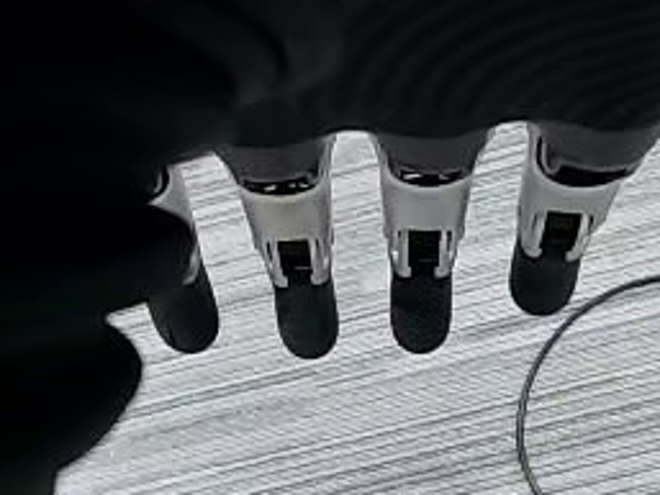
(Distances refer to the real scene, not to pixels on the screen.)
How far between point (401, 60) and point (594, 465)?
63.6 centimetres

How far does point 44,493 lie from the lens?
0.219 ft

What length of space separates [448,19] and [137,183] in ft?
0.108

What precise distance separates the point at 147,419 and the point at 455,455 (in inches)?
11.55

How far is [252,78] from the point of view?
71 mm

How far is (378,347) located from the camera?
720mm

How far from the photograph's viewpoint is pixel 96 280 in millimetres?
64

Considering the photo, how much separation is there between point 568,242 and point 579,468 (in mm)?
535

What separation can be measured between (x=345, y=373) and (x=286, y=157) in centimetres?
60.8

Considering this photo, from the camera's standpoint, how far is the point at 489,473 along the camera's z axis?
64.1cm

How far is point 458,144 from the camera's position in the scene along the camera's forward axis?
0.359 feet

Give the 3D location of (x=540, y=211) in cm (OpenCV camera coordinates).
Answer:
(3.6, -0.6, 14.1)

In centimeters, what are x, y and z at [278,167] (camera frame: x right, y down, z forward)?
(-0.8, -1.2, 12.9)

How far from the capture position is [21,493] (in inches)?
2.51

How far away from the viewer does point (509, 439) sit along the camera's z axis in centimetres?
65.2

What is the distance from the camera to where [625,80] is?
90 mm

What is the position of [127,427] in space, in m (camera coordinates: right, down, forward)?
(-0.191, 0.169, 0.756)

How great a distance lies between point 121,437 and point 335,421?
8.17 inches
